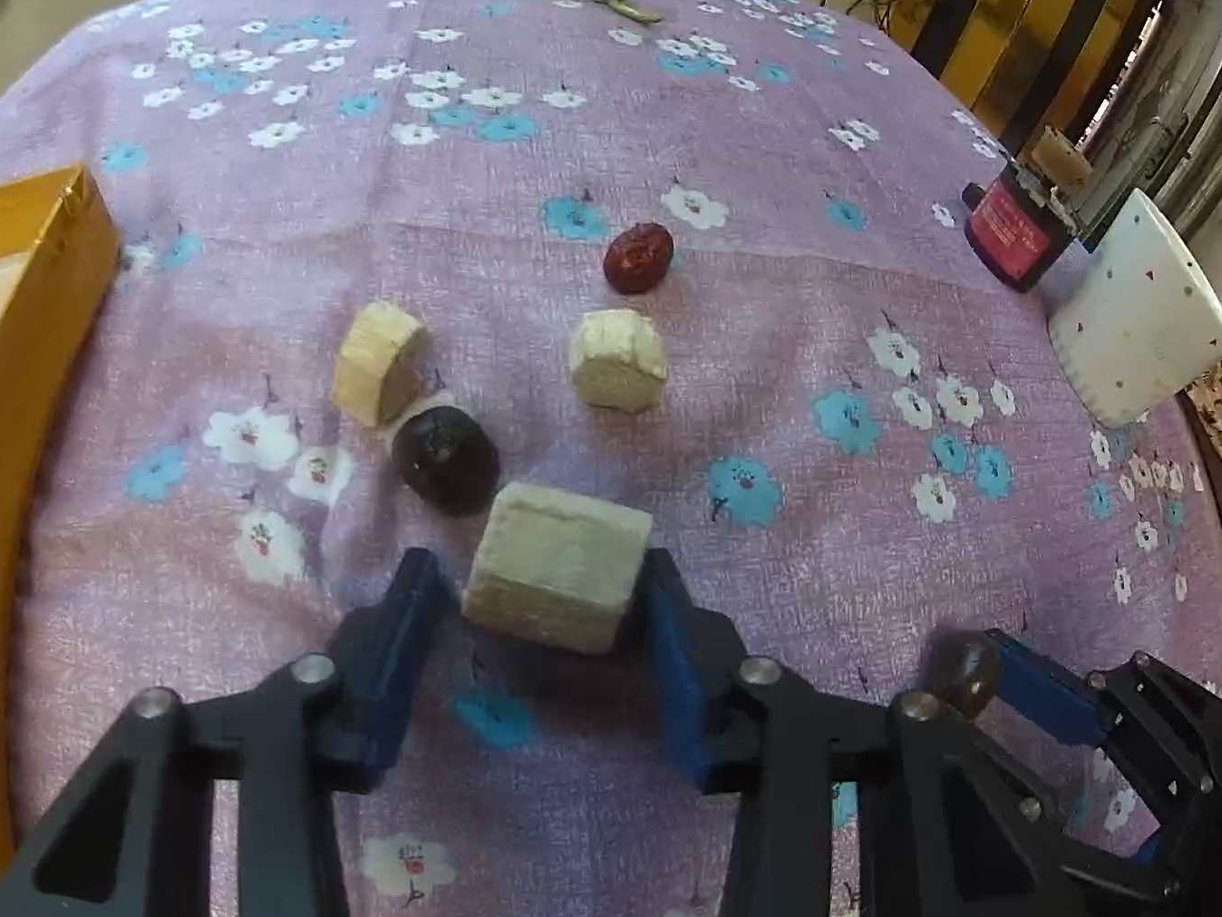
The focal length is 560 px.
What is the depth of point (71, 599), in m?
0.107
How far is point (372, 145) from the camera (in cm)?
20.3
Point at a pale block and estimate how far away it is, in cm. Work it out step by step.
Pixel: (554, 570)
Opposite edges: (480, 544), (633, 589)
Size in the image = sqrt((633 - 480)^2 + (589 - 544)^2) = 159 px
Physical size: about 3.0 cm
Depth = focal length * physical size / size in the image = 560 * 3.0 / 159 = 10.6 cm
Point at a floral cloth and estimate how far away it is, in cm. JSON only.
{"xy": [871, 459], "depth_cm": 15.3}
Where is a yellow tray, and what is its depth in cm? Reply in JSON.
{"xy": [71, 234], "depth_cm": 13.2}
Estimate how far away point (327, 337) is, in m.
0.153
